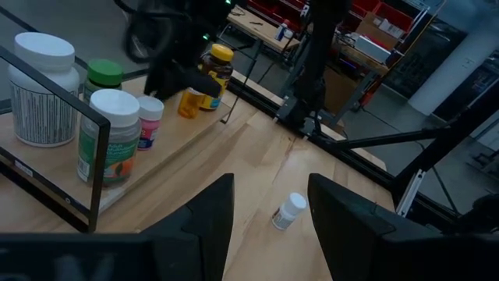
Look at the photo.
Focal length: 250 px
Input: How long is the small white bottle at 284,215?
Options: 4.4 cm | 7.4 cm | 2.6 cm | 12.5 cm
Output: 7.4 cm
Input: Can the hand, opened 5 cm, get around the small white bottle at 284,215?
Options: No | Yes
Output: Yes
Input: So how far away from us is the small white bottle at 284,215 in this picture?
Options: 12.6 cm | 44.5 cm | 23.7 cm | 83.5 cm
Output: 44.5 cm
Input: Tell me the distance between the camera and the yellow cap.
Options: 75.0 cm | 35.0 cm | 51.2 cm | 109.9 cm
Output: 51.2 cm
Input: the depth at the pink bottle at 151,104?
Options: 36.8 cm | 67.6 cm
Output: 36.8 cm
